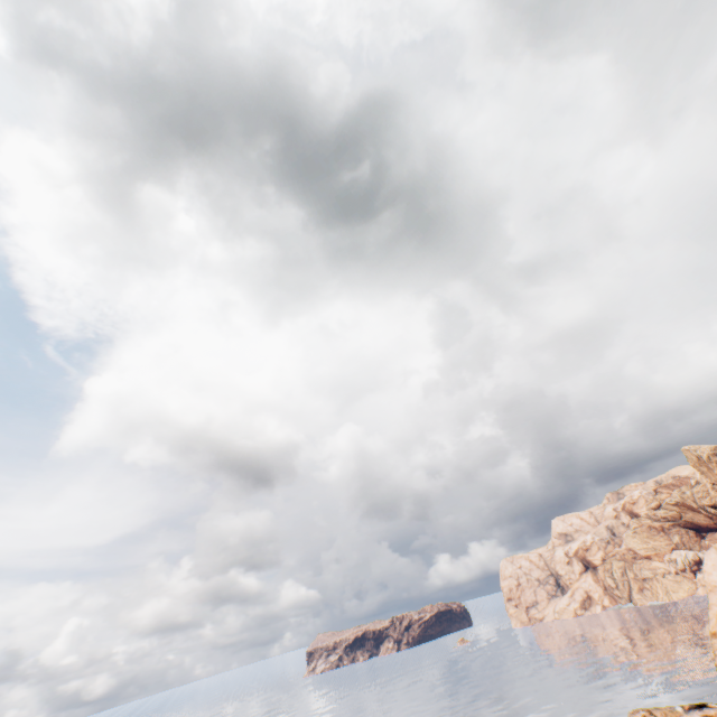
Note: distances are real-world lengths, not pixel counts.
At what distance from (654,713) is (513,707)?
263 ft

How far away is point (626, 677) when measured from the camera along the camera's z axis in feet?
248

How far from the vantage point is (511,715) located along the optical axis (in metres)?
72.9

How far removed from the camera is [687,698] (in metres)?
60.2

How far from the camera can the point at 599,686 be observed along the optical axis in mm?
75000

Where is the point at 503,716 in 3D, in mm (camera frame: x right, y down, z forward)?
(29745, 73385, 73500)

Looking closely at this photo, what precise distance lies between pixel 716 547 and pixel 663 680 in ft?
97.9

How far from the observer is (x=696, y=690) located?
61.9 meters

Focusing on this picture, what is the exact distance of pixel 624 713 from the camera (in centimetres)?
6119

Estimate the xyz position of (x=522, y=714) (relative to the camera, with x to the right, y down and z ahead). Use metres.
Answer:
(32.96, 71.44, 72.00)

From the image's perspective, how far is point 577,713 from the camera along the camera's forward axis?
6594 cm

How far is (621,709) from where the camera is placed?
2468 inches

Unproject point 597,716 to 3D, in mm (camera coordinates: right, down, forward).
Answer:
(41803, 62558, 62656)

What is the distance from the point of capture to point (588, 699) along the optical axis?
70250 mm
